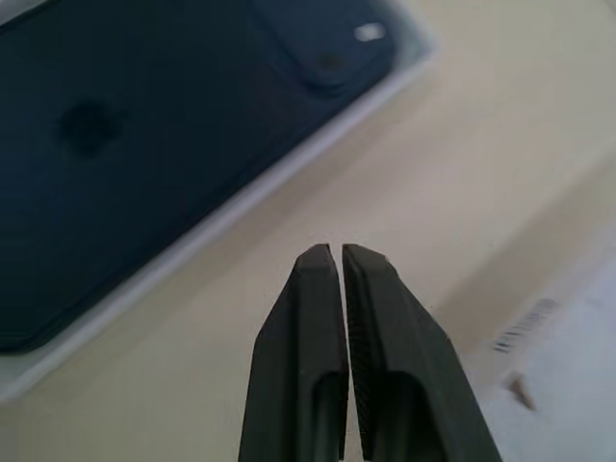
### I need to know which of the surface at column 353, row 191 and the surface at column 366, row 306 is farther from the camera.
The surface at column 353, row 191.

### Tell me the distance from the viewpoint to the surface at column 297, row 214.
148 millimeters.

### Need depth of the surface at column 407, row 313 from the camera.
68 millimeters.

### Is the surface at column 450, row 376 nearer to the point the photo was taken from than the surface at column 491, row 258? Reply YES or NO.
YES.

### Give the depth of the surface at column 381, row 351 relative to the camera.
61 millimeters.

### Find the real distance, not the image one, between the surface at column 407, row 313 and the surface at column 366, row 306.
7 millimeters.

